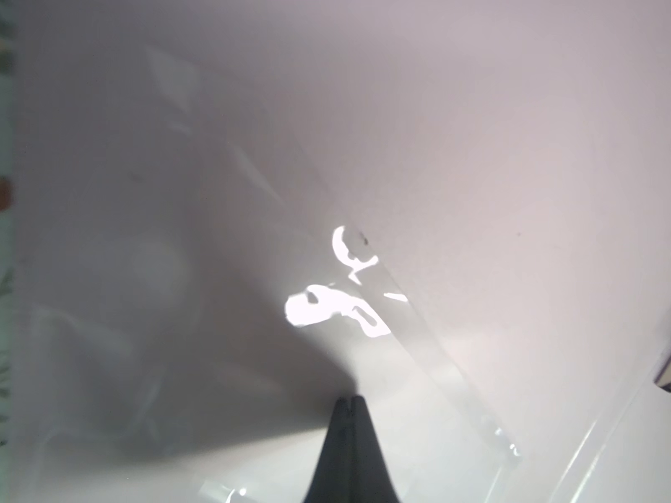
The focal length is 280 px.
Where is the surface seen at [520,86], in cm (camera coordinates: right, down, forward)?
(4.6, -3.8, 6.8)

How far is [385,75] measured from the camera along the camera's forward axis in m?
0.060

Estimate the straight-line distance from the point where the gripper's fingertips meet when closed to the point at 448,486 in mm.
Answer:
67

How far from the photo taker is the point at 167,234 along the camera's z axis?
0.204ft

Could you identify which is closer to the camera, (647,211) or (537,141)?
(537,141)

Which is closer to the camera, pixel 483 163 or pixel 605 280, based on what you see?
pixel 483 163

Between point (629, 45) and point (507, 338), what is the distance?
0.086m

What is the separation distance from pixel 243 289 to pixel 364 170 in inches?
1.55

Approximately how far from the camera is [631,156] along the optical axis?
84 mm

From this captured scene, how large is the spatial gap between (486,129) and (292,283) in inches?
2.40

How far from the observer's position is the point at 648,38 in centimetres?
7.2

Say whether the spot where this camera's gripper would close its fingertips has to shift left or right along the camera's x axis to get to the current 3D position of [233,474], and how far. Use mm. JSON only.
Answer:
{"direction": "left", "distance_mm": 34}

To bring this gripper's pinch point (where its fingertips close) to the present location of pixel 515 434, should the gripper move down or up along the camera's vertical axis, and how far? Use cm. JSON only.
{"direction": "down", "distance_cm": 2.4}

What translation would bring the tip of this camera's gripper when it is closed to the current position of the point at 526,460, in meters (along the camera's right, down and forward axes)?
(0.086, 0.041, 0.034)

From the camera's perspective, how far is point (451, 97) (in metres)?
0.065

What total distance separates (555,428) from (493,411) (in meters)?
0.045

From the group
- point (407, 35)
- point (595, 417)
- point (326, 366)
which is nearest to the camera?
point (407, 35)

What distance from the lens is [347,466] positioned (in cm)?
6.6

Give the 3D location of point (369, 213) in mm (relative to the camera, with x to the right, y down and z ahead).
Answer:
(8, -9, 70)

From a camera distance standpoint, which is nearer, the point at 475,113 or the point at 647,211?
the point at 475,113

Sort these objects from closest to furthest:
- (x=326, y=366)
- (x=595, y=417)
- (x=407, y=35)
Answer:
1. (x=407, y=35)
2. (x=326, y=366)
3. (x=595, y=417)

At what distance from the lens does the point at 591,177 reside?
0.083 meters

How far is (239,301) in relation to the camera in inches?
2.79

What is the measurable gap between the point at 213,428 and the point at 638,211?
0.152 meters

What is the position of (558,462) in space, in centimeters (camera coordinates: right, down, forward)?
(11.2, 10.0, 13.7)

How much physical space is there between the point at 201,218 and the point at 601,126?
109 millimetres

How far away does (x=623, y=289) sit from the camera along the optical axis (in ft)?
0.347
